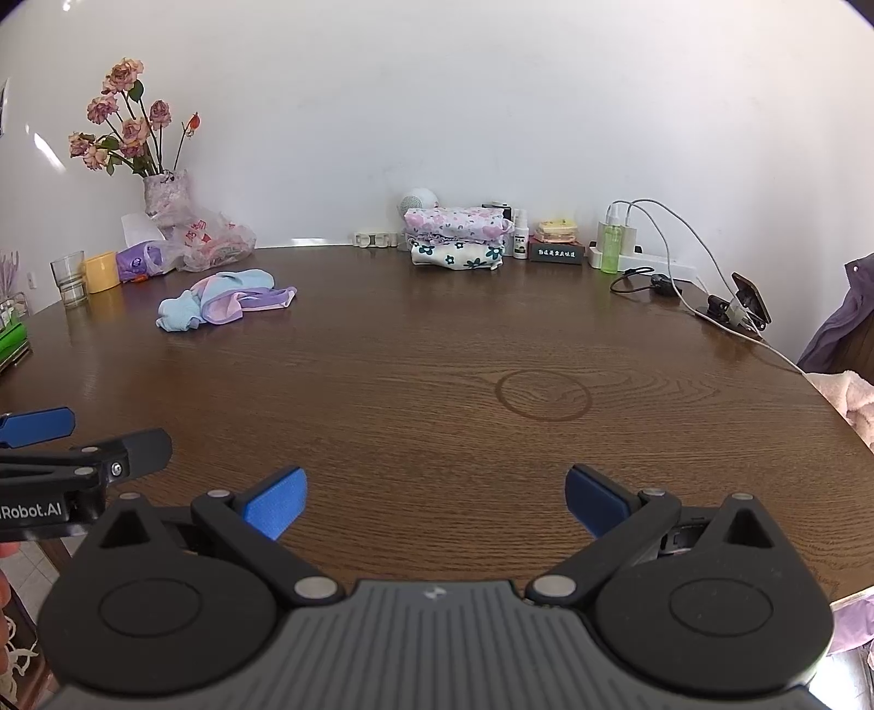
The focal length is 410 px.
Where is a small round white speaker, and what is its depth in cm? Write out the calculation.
Position in the image: (420, 198)
Edges: (397, 205), (435, 194)
Apparent size = √((435 - 397)² + (205 - 194)²) = 40 px
True size ≈ 7.7 cm
Distance from the camera = focal length × true size / apparent size = 410 × 7.7 / 40 = 78.9 cm
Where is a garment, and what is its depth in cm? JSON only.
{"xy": [219, 299], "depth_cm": 46.2}
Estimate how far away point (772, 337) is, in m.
0.779
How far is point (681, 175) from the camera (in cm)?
67.7
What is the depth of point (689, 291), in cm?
60.5
